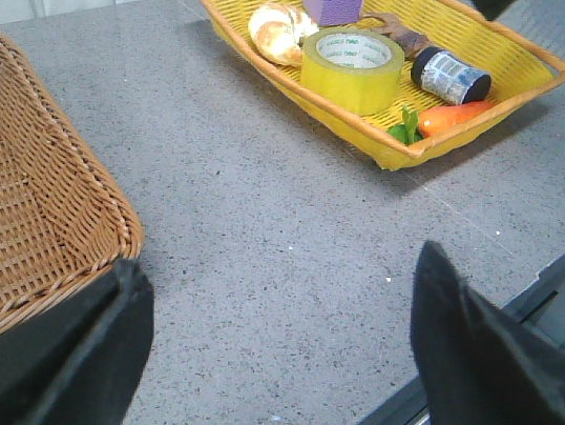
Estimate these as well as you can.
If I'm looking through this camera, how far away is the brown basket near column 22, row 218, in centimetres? 39.8 centimetres
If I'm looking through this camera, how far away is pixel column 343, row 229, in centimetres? 43.4 centimetres
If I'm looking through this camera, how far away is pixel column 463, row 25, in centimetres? 62.7 centimetres
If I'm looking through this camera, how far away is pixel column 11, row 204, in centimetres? 40.7 centimetres
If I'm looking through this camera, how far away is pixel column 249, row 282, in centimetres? 38.9 centimetres
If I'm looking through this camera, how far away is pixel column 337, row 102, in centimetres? 53.4 centimetres
